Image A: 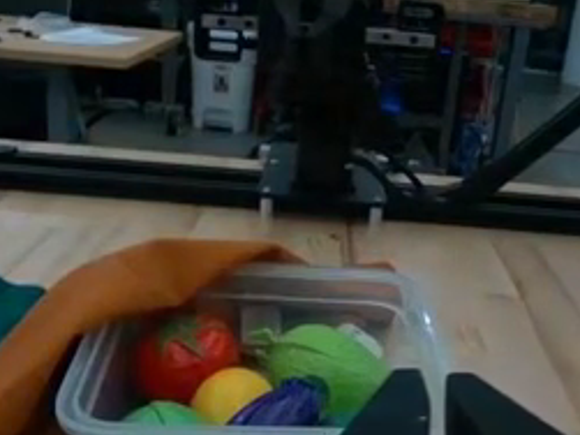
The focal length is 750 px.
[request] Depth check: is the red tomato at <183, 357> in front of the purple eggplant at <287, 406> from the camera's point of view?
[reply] nope
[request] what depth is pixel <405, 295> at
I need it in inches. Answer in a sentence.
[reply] In this image, the depth of pixel <405, 295> is roughly 16.5 inches.
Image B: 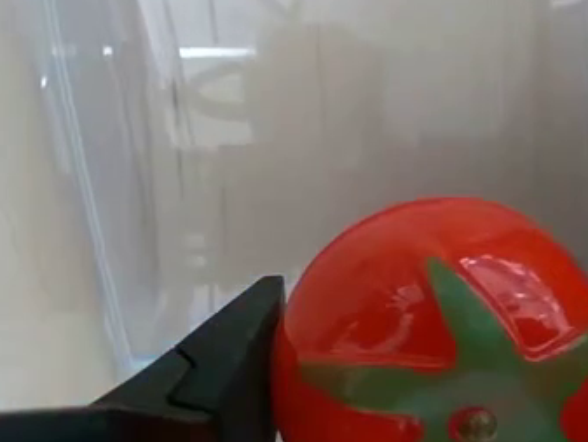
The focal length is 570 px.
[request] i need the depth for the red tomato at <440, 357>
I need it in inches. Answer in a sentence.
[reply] Relative to the camera, the red tomato at <440, 357> sits at a depth of 2.9 inches.
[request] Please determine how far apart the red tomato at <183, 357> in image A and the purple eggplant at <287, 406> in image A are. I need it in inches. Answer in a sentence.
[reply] The purple eggplant at <287, 406> in image A lies at a distance from the red tomato at <183, 357> in image A of about 3.0 inches.
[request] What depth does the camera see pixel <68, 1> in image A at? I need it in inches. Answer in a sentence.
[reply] Pixel <68, 1> in image A lies at roughly 117.1 inches from the camera.
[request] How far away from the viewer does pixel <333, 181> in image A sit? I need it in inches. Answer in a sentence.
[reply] The distance between the lens and pixel <333, 181> in image A is 29.2 inches.
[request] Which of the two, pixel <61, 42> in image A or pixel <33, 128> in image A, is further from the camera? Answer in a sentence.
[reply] Between pixel <33, 128> in image A and pixel <61, 42> in image A, the one that lies farther from the camera is pixel <33, 128> in image A.
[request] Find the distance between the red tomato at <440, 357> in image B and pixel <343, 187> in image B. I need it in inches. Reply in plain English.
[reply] Straight-line distance, the red tomato at <440, 357> in image B to pixel <343, 187> in image B: 2.7 inches.
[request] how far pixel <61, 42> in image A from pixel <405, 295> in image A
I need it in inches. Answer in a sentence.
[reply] The 3D distance between pixel <61, 42> in image A and pixel <405, 295> in image A comes to 83.3 inches.
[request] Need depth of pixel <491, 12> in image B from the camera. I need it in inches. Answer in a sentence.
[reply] Looking through the camera, pixel <491, 12> in image B is about 5.0 inches away.
